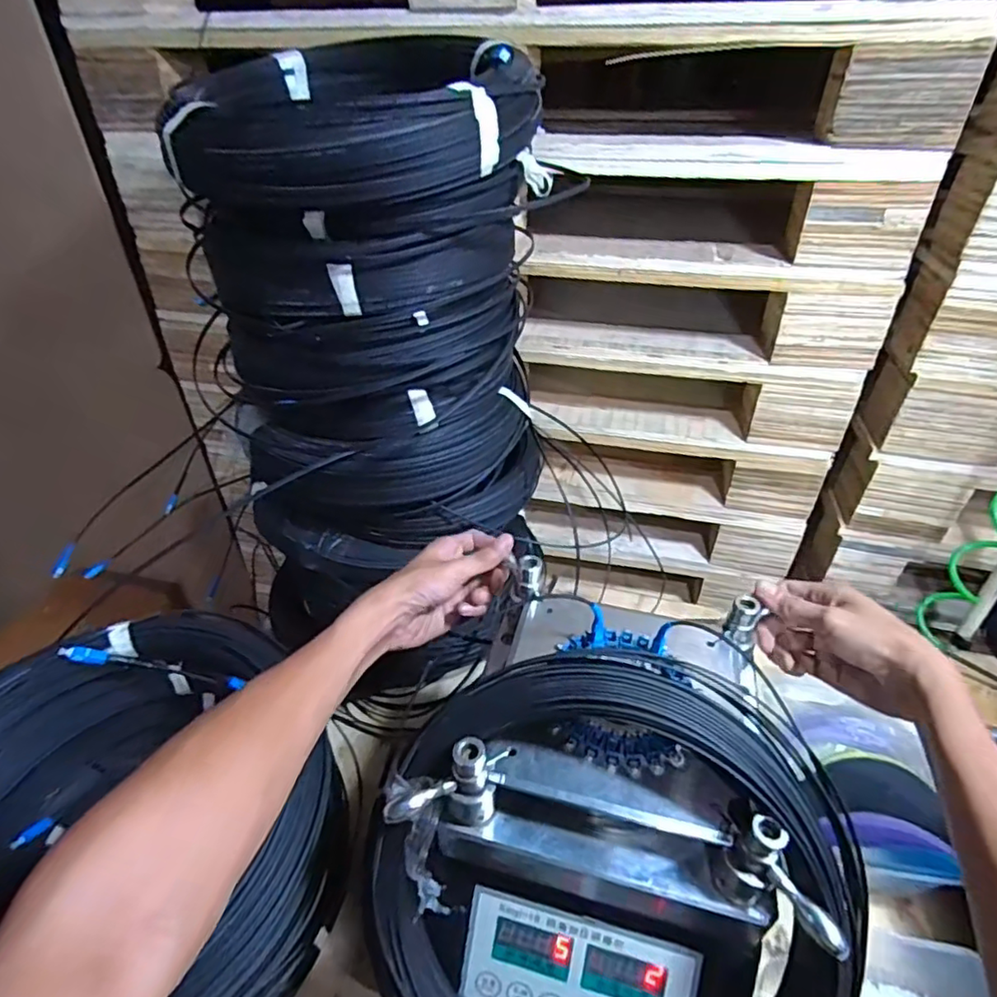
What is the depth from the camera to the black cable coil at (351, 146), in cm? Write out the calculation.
Opposite edges: (162, 156), (540, 110)
Real size across the view ≈ 34.5 cm
Size in pixels = √((540 - 162)² + (156 - 110)²) = 381 px
Focal length ≈ 590 px
Distance from the camera = focal length × real size / size in pixels = 590 × 34.5 / 381 = 53.4 cm
